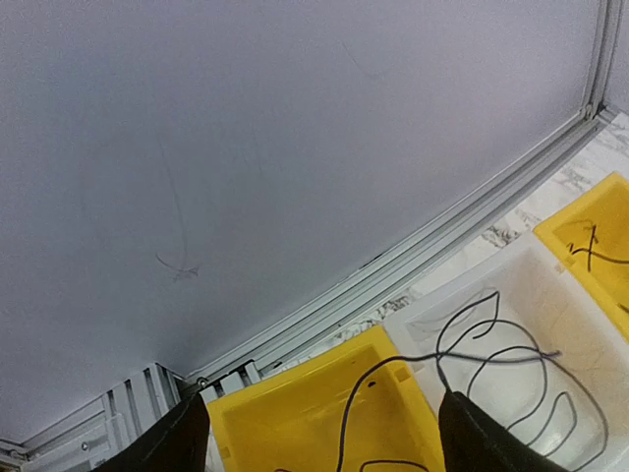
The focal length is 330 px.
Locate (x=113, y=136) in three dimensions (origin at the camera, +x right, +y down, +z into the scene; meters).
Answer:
(-0.119, -0.061, 0.158)

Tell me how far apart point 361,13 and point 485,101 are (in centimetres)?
17.6

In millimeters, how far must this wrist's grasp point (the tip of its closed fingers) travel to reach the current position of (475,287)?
142

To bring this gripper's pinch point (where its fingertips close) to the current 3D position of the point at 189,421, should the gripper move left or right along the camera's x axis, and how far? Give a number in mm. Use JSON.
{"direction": "left", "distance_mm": 38}

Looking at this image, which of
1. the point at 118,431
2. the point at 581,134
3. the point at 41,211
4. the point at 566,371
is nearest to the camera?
the point at 41,211

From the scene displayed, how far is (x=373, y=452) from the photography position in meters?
0.21

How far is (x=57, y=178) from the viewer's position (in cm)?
15.2

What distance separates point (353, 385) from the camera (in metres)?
0.21

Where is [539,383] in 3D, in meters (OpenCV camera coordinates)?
(0.164, 0.106, 0.197)

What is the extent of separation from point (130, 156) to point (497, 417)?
0.989 feet

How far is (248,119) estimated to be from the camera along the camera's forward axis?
196mm

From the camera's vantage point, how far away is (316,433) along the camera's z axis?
225 mm

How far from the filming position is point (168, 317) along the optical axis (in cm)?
26.7

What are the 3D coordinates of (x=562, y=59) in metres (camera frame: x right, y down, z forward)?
(0.313, -0.236, 0.305)

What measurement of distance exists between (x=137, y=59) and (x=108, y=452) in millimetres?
351

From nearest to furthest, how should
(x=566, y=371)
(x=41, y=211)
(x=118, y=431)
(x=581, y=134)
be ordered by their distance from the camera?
(x=41, y=211) → (x=566, y=371) → (x=118, y=431) → (x=581, y=134)

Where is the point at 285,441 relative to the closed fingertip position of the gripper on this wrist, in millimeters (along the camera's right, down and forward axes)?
(-28, 101, 133)

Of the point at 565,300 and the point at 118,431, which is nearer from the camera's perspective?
the point at 565,300

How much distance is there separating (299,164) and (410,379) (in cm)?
16.2

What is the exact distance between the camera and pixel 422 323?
0.629 ft

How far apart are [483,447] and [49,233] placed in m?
0.25

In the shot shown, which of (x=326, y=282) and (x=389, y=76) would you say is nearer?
(x=389, y=76)

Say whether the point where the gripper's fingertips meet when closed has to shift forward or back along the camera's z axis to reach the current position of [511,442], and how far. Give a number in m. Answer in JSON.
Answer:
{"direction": "back", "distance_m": 0.034}

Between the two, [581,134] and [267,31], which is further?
[581,134]

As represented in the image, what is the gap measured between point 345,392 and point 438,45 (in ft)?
0.91

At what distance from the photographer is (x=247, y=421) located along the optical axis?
0.20 metres

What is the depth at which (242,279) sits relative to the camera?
28.3cm
